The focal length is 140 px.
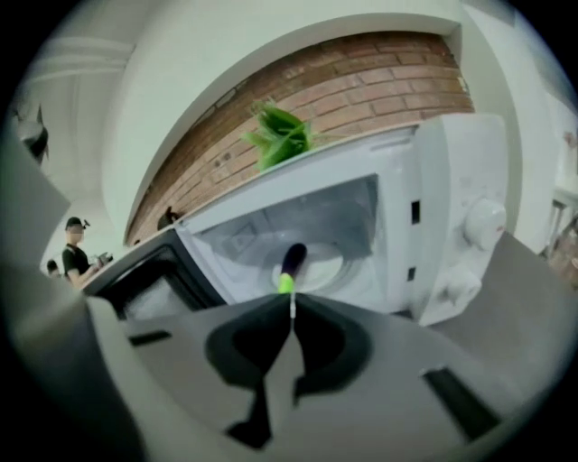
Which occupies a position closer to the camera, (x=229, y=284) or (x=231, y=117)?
(x=229, y=284)

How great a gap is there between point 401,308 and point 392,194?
174 mm

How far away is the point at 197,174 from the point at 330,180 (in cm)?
75.9

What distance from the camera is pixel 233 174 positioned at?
1.796ft

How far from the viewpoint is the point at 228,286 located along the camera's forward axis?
0.25m

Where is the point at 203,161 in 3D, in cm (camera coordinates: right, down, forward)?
(-43.0, -32.2, 56.2)

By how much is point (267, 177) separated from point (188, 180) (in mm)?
793

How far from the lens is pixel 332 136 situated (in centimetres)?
39.0

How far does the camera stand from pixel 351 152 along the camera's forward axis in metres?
0.09

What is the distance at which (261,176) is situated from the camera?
0.402 feet

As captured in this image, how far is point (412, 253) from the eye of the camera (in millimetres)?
114

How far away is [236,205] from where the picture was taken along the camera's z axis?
14.7 cm

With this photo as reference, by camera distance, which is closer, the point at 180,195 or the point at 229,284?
the point at 229,284

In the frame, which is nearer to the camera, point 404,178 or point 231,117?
point 404,178

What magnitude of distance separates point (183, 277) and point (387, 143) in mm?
317

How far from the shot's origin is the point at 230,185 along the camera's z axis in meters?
0.57

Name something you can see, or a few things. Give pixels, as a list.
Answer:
- white microwave (452,207)
- dark purple eggplant (293,261)

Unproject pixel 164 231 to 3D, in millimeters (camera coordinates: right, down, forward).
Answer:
(-208, 6, 176)
